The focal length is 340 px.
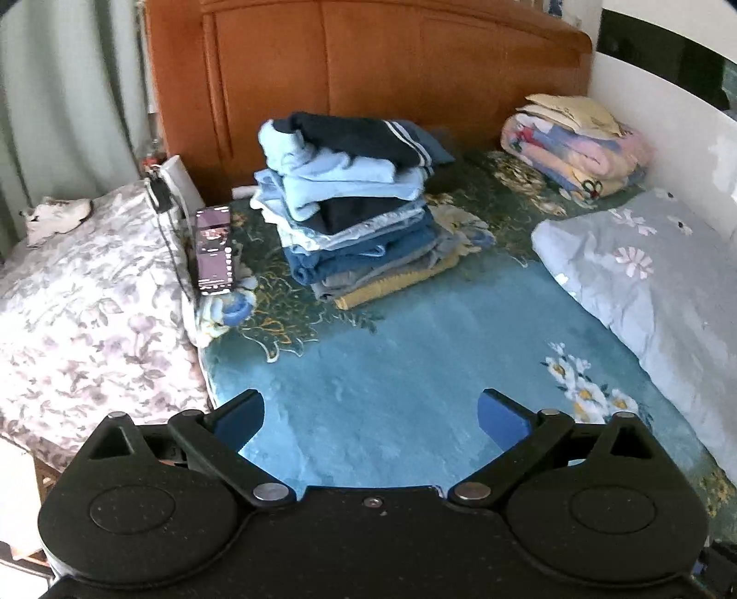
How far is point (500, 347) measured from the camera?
1.785 ft

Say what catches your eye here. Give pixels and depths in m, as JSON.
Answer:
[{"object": "orange-brown headboard", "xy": [369, 69], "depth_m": 0.752}]

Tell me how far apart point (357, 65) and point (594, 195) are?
820 mm

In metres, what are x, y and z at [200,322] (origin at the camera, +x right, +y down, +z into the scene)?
(-0.305, 0.026, 0.548)

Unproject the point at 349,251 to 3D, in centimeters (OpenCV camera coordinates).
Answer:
(-3.8, -8.8, 53.5)

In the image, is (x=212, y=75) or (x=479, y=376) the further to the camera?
(x=212, y=75)

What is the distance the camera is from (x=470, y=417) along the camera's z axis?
455 millimetres

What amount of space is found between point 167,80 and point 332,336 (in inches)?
26.71

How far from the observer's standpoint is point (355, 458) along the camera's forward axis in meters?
0.407

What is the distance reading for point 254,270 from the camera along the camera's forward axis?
0.634m

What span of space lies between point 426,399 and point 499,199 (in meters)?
0.657

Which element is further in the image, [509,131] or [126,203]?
[509,131]

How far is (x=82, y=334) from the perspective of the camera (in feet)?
1.474

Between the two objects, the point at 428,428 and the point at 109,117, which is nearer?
the point at 428,428

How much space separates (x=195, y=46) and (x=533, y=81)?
3.822 ft

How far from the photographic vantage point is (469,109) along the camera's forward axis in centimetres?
98.1

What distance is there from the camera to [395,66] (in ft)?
2.548

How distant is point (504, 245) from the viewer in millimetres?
743
